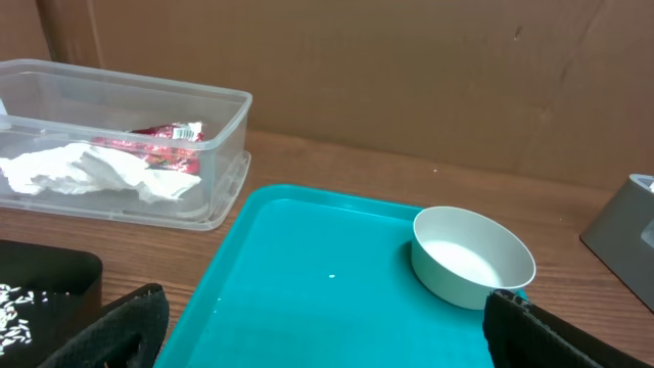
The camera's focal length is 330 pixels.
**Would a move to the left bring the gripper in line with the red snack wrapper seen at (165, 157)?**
Yes.

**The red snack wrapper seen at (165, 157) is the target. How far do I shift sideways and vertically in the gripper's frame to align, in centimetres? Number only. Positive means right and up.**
-15.8, -4.5

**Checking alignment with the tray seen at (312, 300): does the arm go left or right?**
left

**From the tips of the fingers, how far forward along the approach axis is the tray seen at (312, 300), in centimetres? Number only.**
15.2

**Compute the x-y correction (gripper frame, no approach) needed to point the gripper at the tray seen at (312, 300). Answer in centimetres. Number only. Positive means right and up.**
-1.4, -15.2

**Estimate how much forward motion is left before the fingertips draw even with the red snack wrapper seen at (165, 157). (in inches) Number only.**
9.0

